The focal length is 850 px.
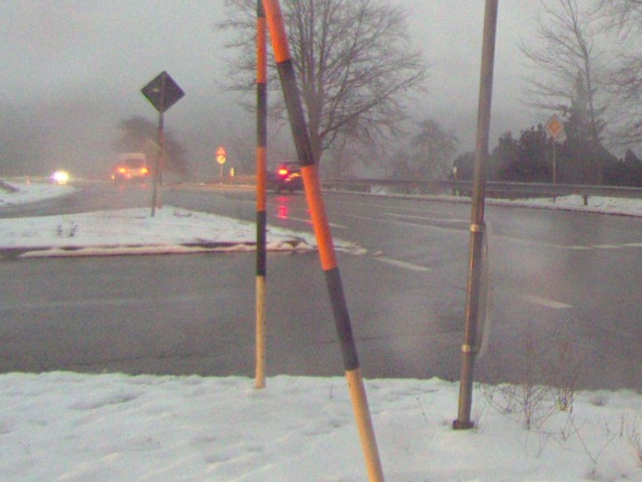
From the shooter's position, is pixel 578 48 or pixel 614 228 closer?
pixel 614 228

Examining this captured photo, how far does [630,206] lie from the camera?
73.4 ft

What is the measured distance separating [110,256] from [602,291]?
22.5 feet

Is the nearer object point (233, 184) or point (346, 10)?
point (346, 10)

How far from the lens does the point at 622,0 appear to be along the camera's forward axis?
27308mm

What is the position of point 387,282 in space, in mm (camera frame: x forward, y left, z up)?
(9691, -766, -448)

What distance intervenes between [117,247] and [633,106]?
2533cm

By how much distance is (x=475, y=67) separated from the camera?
3.79 meters

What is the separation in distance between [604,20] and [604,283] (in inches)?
1058

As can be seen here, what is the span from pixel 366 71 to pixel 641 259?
36.2m

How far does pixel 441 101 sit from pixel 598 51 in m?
29.5

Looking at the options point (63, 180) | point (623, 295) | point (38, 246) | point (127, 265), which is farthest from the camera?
point (63, 180)

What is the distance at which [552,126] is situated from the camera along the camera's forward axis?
26643 mm

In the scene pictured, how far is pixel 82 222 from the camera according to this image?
45.3 ft

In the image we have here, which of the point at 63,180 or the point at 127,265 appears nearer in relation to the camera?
the point at 127,265

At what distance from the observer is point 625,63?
95.5 feet

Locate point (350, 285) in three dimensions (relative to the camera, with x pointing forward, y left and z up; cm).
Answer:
(930, -35, -46)

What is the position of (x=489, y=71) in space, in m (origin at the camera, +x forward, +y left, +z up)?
(3.88, -0.78, 0.76)

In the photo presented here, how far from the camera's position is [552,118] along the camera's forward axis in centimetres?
2662

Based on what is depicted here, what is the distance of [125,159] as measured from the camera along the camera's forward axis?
7687cm

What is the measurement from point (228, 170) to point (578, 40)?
126 feet

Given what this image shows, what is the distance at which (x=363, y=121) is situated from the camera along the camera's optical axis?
170 ft

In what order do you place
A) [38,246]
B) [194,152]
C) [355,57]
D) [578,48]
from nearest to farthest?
[38,246] < [578,48] < [355,57] < [194,152]
